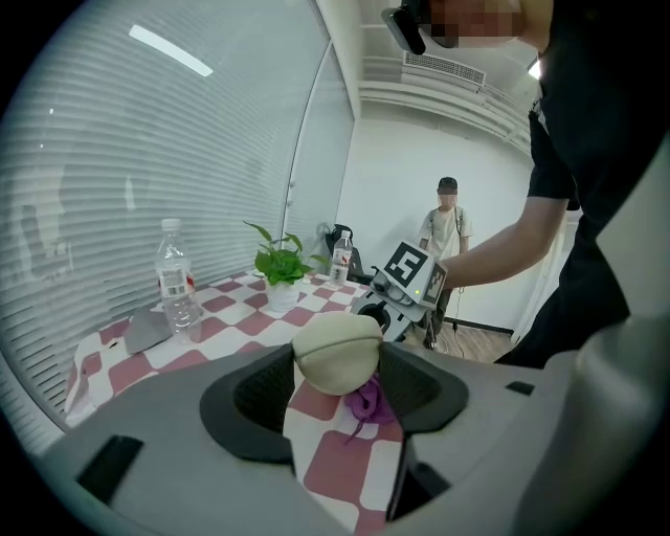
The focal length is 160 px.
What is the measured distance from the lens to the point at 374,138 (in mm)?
1684

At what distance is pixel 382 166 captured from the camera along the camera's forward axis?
5.667ft

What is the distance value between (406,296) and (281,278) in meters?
0.269

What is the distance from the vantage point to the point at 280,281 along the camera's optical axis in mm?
346

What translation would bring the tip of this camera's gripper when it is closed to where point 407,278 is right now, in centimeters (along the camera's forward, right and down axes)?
(9.3, 8.8, -3.7)

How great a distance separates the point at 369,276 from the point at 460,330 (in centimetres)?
184.3

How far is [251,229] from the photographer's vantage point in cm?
64.0

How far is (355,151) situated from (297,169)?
1.349 m

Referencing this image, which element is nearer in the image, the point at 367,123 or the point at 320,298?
the point at 320,298

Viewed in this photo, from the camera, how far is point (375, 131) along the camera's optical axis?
1.672 m

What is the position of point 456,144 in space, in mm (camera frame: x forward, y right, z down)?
(1556, 1681, -1707)

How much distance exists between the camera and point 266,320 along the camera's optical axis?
36.2 cm

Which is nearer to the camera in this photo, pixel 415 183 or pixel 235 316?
pixel 235 316

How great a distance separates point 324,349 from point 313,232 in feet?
4.213

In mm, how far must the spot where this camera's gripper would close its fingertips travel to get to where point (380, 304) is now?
154

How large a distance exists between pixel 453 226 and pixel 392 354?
59.75 inches

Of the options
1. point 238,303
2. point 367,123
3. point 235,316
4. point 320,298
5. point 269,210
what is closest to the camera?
point 235,316

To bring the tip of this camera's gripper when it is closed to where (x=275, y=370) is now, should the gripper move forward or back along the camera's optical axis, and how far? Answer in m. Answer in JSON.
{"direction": "back", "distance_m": 0.043}

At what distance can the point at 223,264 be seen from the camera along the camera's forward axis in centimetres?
53.0

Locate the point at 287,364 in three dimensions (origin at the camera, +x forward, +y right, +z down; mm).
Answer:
(79, -28, 56)

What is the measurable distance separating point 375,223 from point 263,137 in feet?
5.038

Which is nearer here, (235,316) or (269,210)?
(235,316)

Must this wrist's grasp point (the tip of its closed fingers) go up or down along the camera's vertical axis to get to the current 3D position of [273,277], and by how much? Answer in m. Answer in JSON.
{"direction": "up", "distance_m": 0.027}

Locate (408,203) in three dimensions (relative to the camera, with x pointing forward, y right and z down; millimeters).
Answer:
(1758, 879, -772)

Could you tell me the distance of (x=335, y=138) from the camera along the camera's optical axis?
3.978ft

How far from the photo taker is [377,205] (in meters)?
1.808

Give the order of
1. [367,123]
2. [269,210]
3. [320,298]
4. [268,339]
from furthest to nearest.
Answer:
[367,123], [269,210], [320,298], [268,339]
